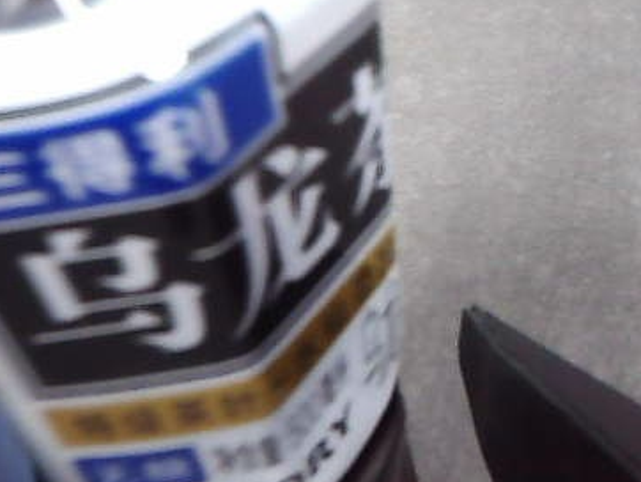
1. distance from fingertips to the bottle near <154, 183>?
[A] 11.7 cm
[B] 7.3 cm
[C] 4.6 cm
B
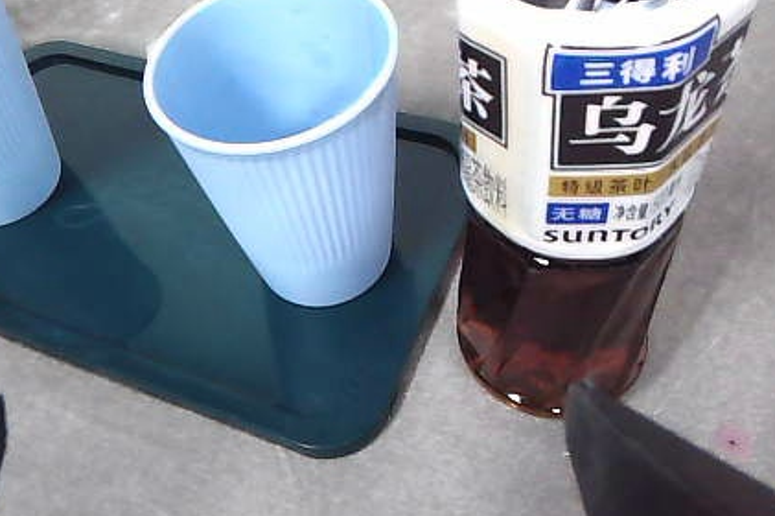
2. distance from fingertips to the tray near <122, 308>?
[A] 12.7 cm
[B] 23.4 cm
B
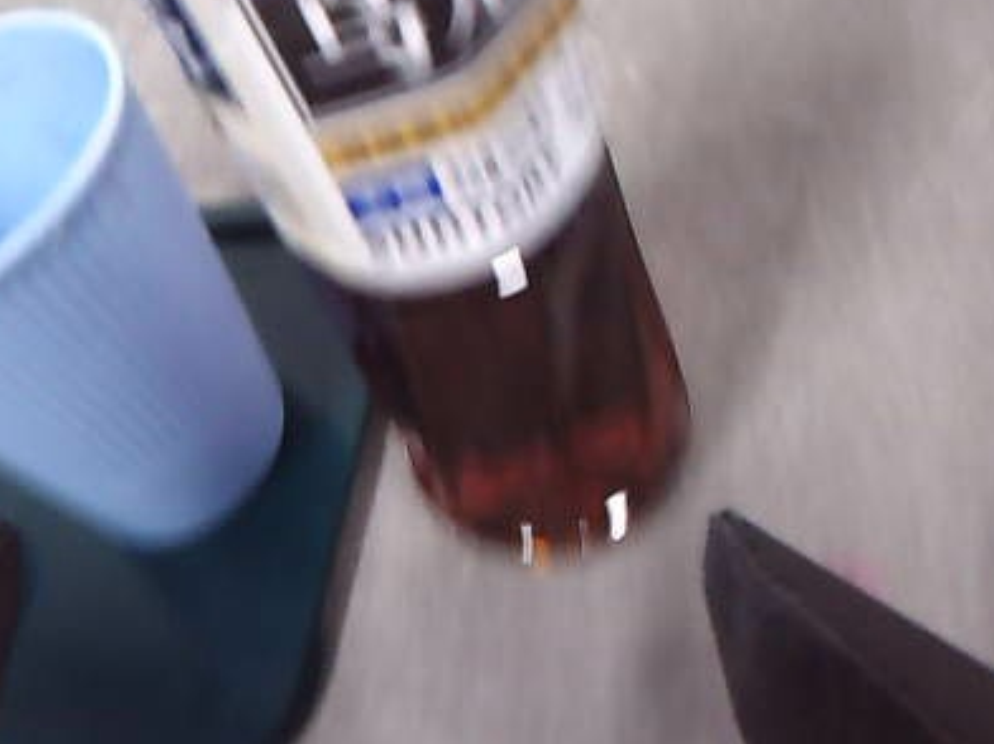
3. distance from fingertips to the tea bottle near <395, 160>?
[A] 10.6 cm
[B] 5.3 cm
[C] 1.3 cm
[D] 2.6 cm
B
